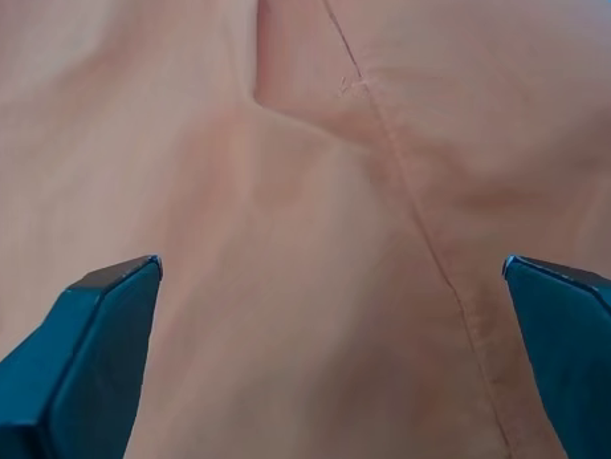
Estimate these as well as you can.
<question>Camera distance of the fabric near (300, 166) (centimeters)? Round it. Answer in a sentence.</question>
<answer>From the lens, the fabric near (300, 166) is about 13 centimeters away.</answer>
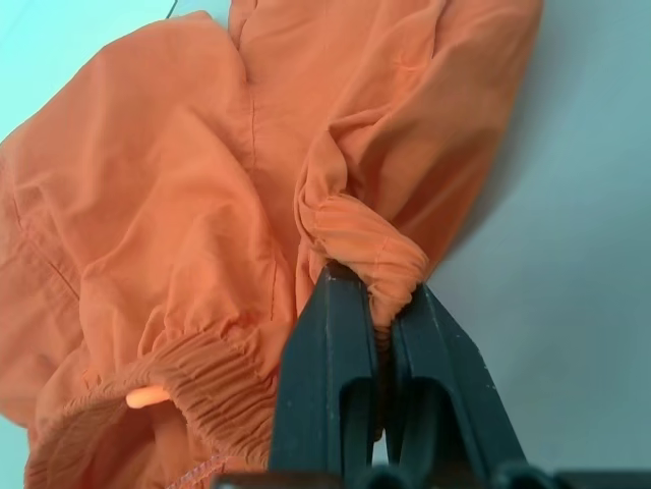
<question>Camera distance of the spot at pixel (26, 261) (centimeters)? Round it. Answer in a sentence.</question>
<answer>From the lens, the spot at pixel (26, 261) is about 22 centimeters away.</answer>
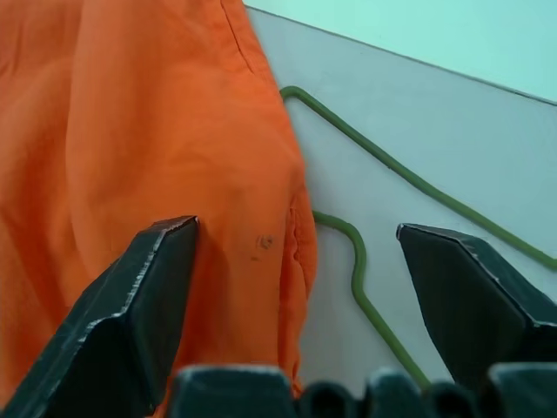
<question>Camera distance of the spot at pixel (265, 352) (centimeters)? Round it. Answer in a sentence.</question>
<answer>From the lens, the spot at pixel (265, 352) is about 9 centimeters away.</answer>
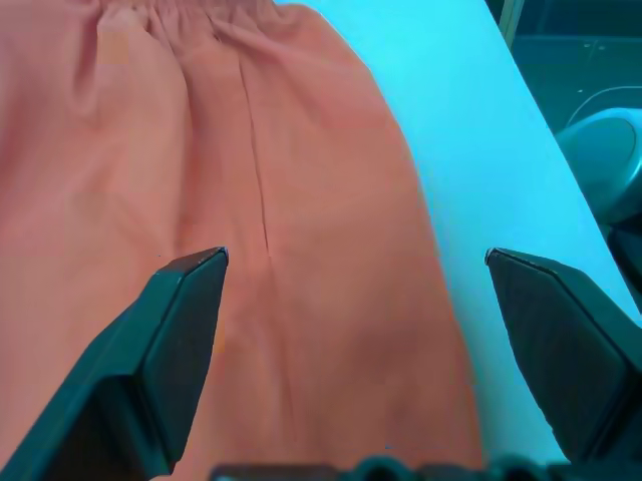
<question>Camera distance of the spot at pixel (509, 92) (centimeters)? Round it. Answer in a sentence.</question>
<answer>From the lens, the spot at pixel (509, 92) is about 21 centimeters away.</answer>
